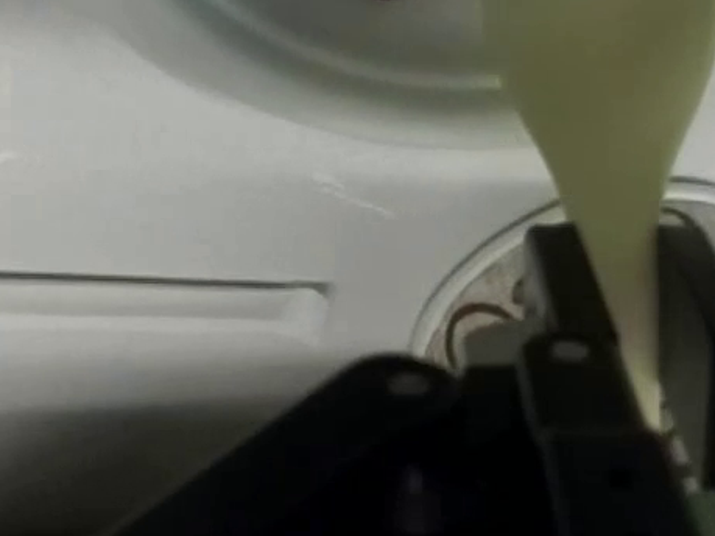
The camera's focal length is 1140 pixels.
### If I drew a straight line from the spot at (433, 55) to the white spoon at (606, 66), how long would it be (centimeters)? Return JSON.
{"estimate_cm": 4}

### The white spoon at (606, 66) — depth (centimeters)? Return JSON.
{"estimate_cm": 17}

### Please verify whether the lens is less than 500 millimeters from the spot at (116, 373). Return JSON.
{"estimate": true}

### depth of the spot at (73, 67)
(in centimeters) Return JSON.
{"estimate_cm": 18}

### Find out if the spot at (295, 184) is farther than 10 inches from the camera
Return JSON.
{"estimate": false}

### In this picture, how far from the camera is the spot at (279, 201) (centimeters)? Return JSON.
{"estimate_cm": 21}

